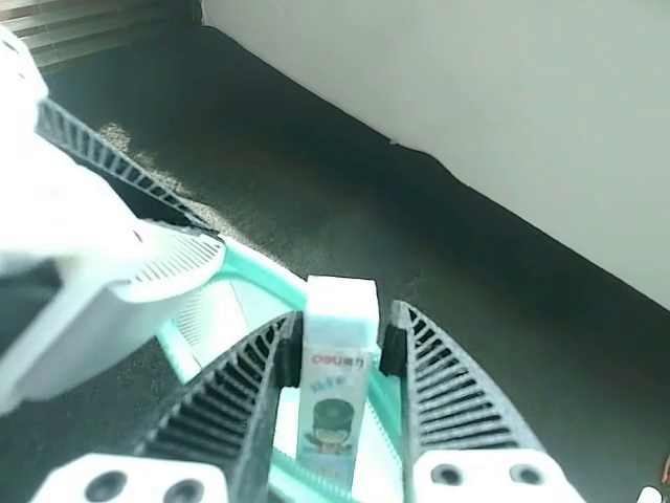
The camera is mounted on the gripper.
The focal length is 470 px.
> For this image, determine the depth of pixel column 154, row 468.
Depth: 2.7 inches.
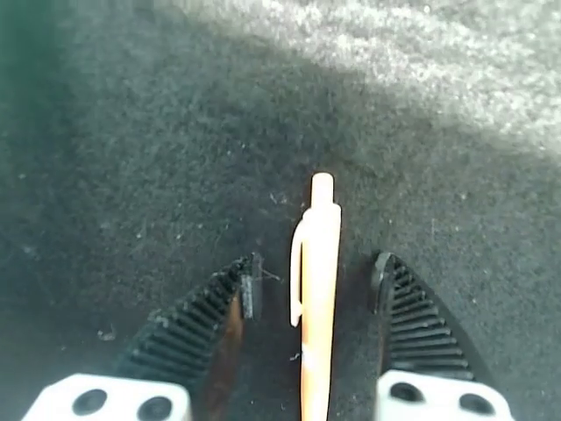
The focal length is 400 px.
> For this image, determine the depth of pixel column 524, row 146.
Depth: 4.9 inches.
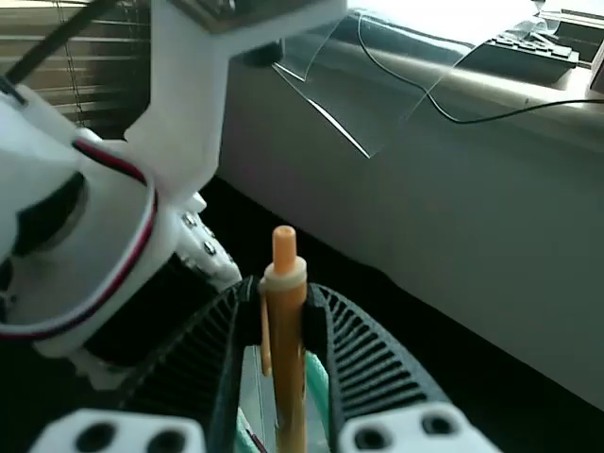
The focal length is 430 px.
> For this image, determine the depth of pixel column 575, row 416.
Depth: 16.5 inches.
